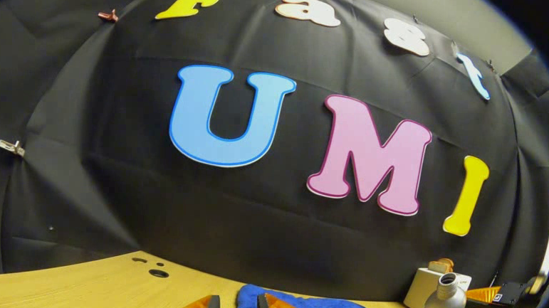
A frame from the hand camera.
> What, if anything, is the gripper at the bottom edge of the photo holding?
Nothing that can be seen.
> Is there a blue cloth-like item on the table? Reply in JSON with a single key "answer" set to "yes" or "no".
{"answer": "yes"}
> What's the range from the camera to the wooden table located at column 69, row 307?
14.6 cm
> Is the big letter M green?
No, it's pink.
